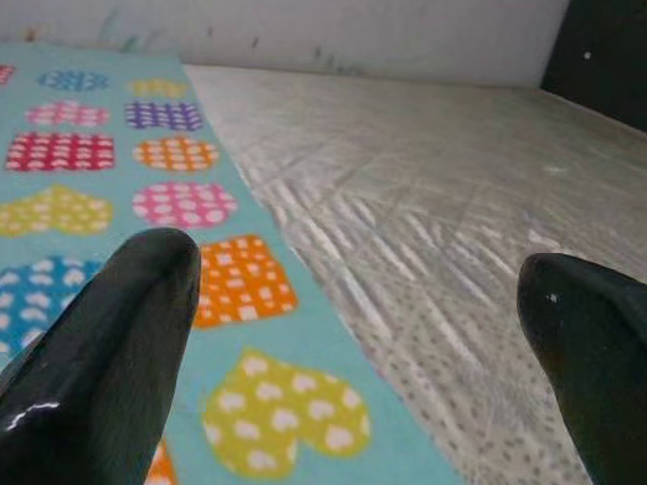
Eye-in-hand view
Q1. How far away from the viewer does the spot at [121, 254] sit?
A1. The spot at [121, 254] sits about 8.6 centimeters away.

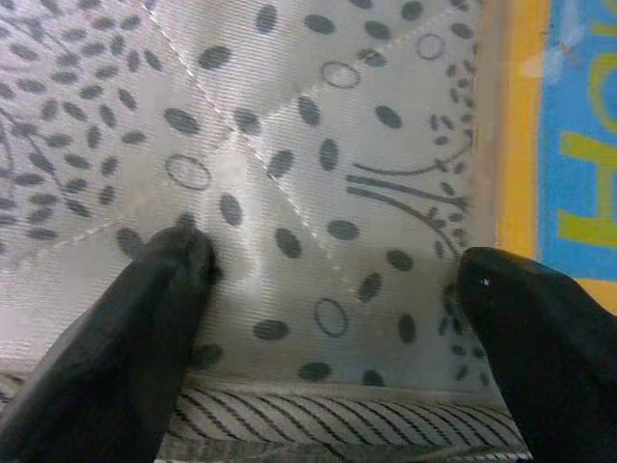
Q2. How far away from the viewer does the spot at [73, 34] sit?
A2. The spot at [73, 34] sits about 10.0 centimeters away.

